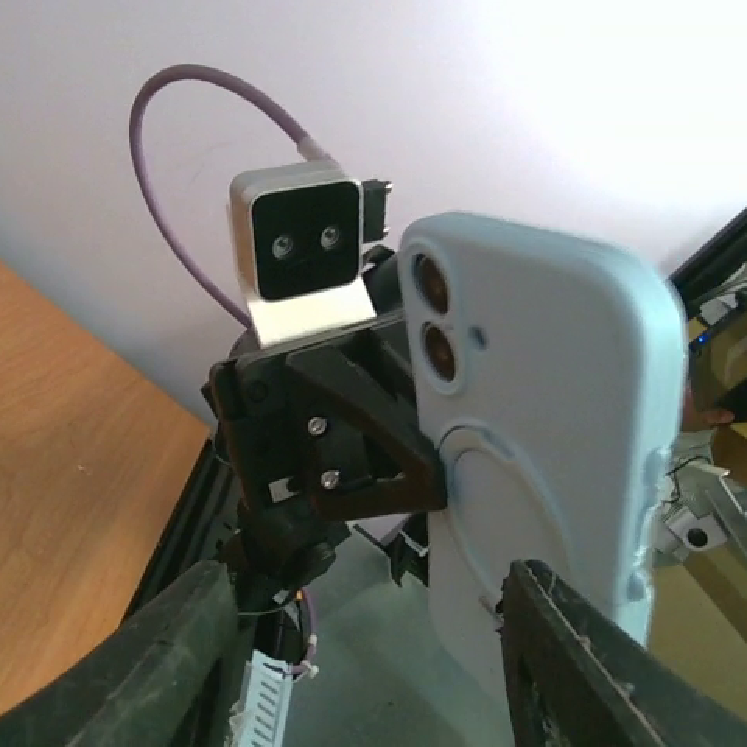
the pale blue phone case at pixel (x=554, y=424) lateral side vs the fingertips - right
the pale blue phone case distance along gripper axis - 3.8 cm
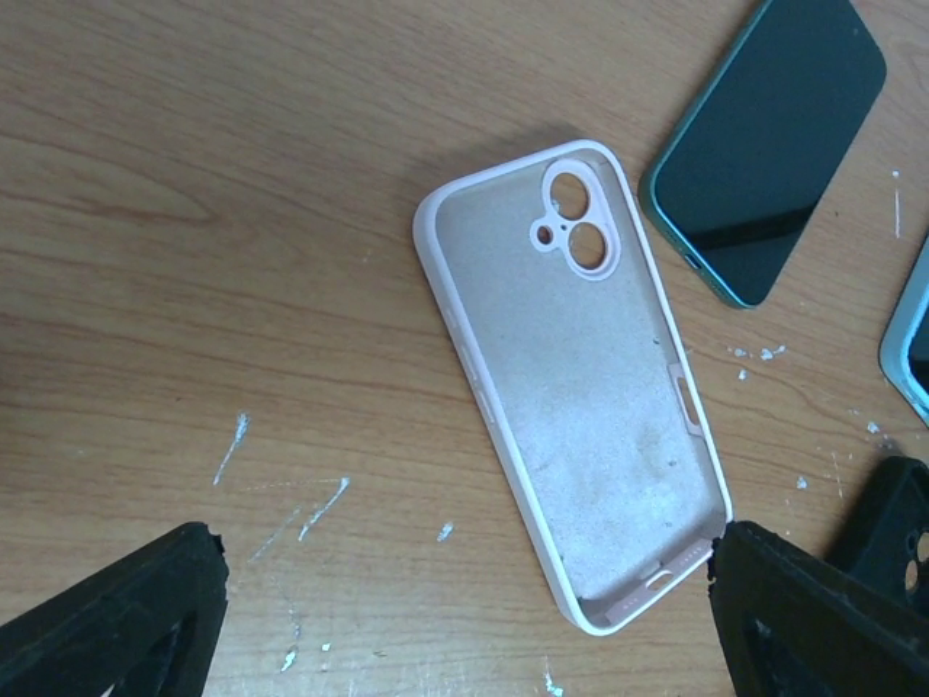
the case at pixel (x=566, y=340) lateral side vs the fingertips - right
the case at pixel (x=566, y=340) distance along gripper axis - 9.9 cm
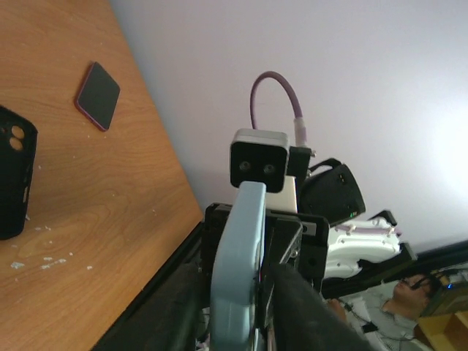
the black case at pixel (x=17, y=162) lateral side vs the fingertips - left
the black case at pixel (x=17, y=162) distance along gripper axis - 22.2 cm
